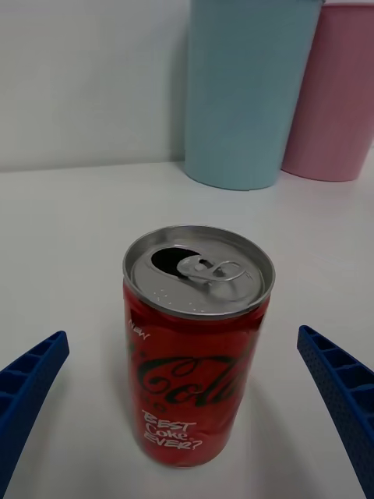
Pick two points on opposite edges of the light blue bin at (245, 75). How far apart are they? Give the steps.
Actual span ≈ 14.5 cm
Edges: (188, 91), (298, 95)
Span in the image = √((298 − 188)² + (95 − 91)²) = 110 px
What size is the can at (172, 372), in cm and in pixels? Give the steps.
Actual span ≈ 10.6 cm
Edges: (152, 457), (209, 227)
Span in the image = √((209 − 152)² + (457 − 227)²) = 237 px
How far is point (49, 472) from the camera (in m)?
0.132
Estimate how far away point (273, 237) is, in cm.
33.0
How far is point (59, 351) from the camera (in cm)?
14.0
